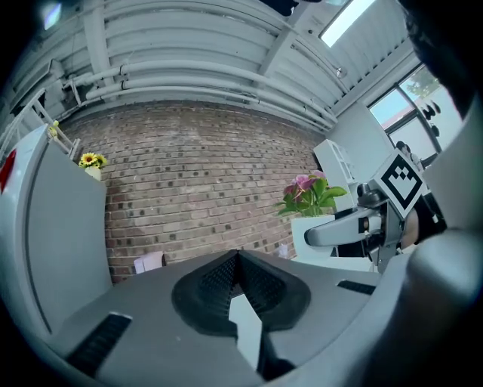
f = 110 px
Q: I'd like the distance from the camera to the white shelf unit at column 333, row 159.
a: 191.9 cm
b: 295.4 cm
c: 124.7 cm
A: c
